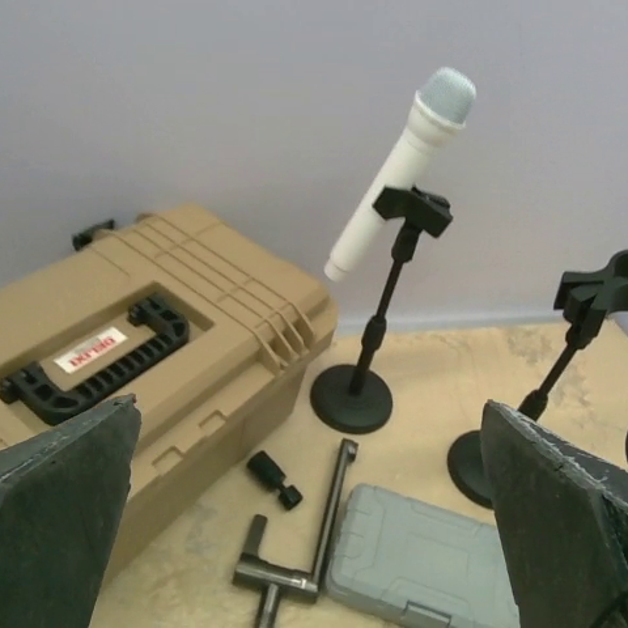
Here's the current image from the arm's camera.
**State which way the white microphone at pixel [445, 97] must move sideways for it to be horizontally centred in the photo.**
left

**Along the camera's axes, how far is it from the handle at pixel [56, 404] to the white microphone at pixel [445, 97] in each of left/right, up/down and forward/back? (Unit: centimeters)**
29.4 centimeters to the right, then 24.4 centimeters up, then 4.8 centimeters forward

